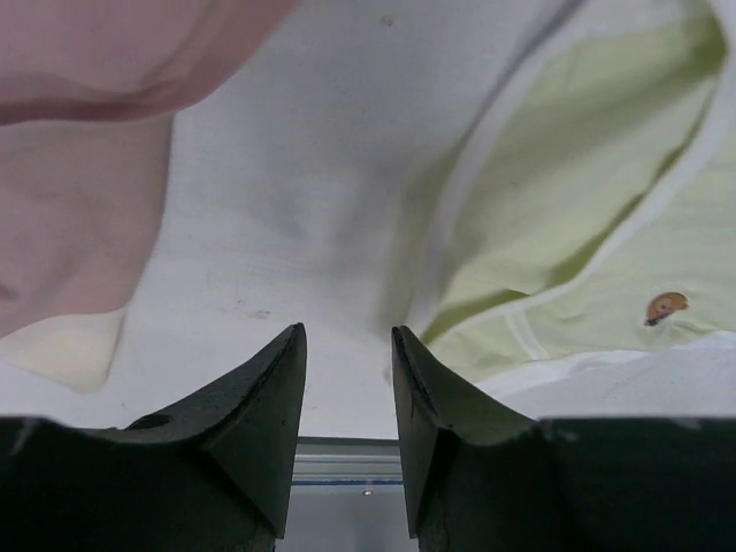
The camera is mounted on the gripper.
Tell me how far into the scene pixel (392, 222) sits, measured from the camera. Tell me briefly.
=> The estimated depth of pixel (392, 222) from the camera is 169 millimeters.
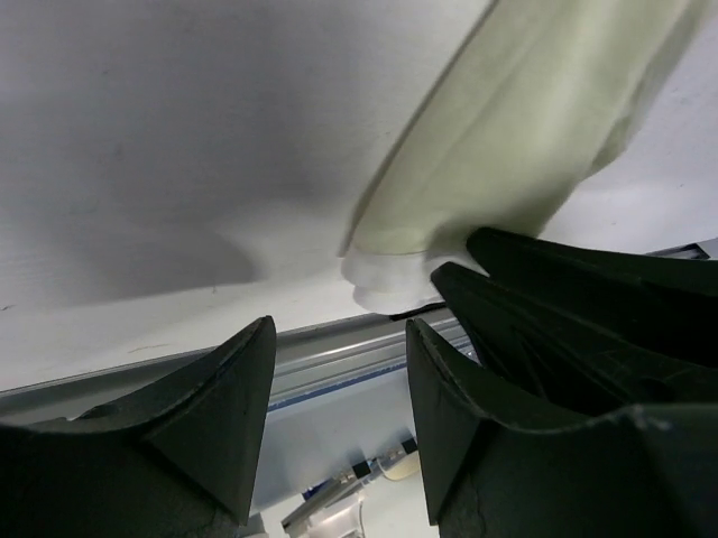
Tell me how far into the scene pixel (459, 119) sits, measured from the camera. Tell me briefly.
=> The estimated depth of pixel (459, 119) from the camera is 126 millimeters.
